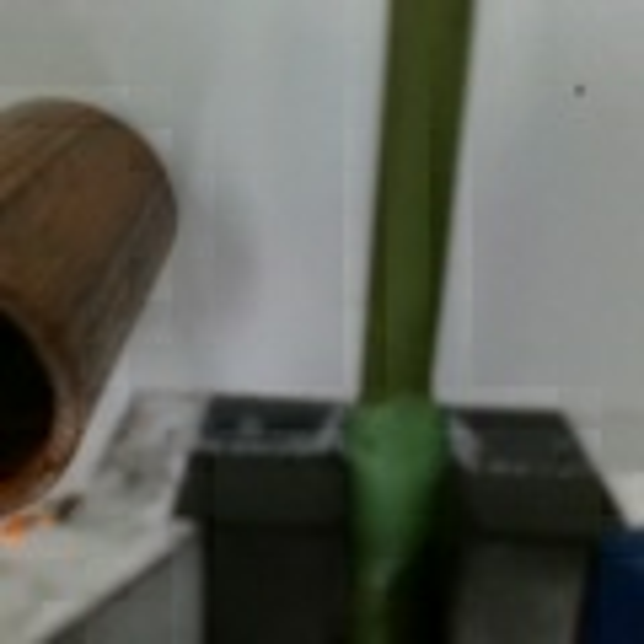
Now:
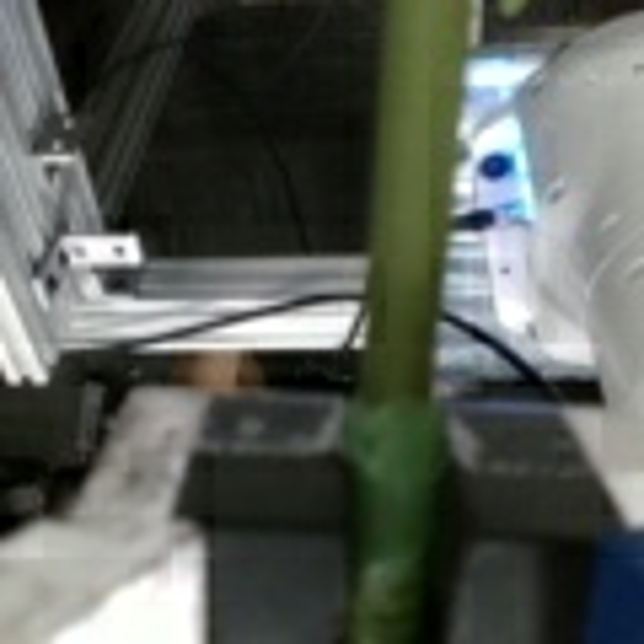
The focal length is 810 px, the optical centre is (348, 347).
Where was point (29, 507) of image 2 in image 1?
out of view
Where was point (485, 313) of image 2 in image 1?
out of view
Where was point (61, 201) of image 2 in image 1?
out of view
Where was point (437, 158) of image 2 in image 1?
moved
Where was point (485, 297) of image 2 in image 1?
out of view
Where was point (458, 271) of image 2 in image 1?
out of view
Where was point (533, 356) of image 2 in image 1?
out of view
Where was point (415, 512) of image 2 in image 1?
on the gripper
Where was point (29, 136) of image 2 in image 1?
out of view
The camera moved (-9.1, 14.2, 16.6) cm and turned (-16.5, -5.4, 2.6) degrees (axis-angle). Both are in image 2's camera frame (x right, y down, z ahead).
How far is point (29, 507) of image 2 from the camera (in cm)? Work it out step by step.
Same point in image 1: out of view, so can't triangulate
Estimated depth ≈ 194.8 cm
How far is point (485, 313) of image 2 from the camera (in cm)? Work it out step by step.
Same point in image 1: out of view, so can't triangulate
Estimated depth ≈ 55.8 cm
